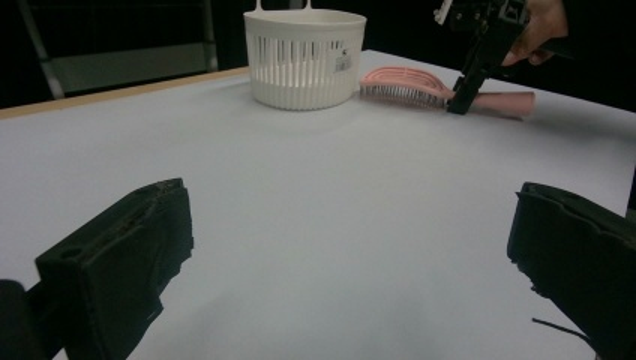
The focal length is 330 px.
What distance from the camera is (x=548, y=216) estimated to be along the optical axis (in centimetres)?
8.0

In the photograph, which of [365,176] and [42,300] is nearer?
[42,300]

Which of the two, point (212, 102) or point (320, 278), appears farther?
point (212, 102)

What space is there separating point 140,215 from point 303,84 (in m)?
0.340

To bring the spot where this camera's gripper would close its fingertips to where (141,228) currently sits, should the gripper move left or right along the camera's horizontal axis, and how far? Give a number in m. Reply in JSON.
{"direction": "left", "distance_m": 0.046}

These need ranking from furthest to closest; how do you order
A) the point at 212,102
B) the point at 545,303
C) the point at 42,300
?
the point at 212,102, the point at 545,303, the point at 42,300

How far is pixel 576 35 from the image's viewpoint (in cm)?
34.9

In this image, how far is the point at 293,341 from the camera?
0.159 meters

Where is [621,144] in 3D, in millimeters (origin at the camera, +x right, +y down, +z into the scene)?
(360, -42, 383)

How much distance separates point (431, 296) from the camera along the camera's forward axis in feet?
0.613

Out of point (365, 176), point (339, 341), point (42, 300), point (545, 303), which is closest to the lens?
point (42, 300)

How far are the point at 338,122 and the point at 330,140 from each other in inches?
1.91

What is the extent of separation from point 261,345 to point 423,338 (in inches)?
3.20

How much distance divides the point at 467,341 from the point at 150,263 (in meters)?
0.160

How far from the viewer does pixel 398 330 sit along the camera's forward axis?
16.7 cm

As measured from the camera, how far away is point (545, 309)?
0.602 ft

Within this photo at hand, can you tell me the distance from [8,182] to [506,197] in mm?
403

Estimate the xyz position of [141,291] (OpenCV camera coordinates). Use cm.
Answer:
(-3.7, 2.3, 6.8)

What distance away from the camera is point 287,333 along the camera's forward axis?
0.163m

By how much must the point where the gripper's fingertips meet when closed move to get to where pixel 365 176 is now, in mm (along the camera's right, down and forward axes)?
(32, -11, 177)

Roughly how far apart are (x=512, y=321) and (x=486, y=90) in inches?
17.77

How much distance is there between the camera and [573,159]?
1.128 ft

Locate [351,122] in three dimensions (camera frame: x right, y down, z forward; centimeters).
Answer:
(4.0, -6.9, 38.9)

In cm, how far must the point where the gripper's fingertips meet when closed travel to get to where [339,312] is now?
8.8

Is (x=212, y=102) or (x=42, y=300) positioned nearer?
(x=42, y=300)

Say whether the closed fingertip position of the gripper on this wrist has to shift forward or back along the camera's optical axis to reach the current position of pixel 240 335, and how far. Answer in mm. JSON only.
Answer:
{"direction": "forward", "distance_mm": 47}

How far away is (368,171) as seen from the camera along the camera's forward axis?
0.297 m
